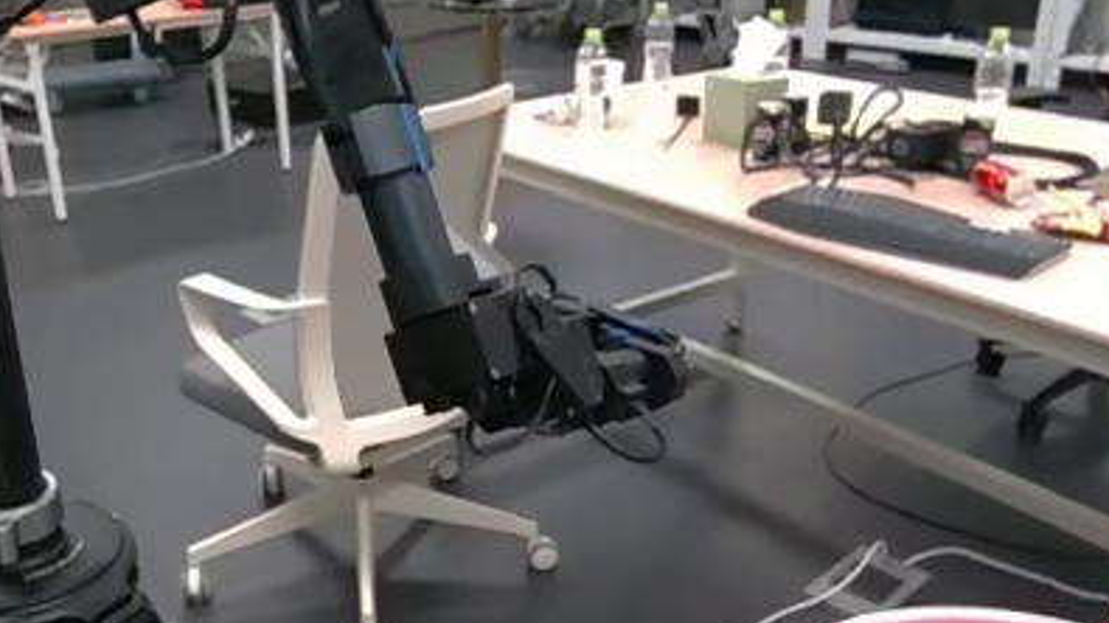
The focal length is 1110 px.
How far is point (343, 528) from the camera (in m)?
2.323
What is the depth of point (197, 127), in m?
5.825
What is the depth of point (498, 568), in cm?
215.6
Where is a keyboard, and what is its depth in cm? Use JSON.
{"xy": [829, 214], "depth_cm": 164.9}
